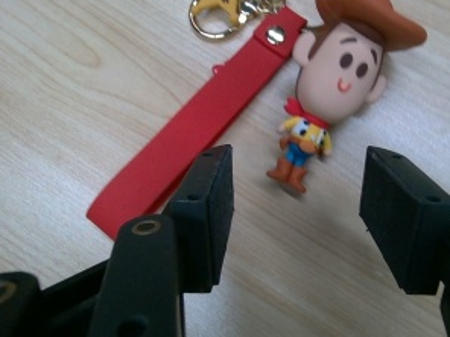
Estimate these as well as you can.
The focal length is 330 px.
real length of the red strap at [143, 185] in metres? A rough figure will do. 0.11
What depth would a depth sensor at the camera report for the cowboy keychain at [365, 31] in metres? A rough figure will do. 0.11
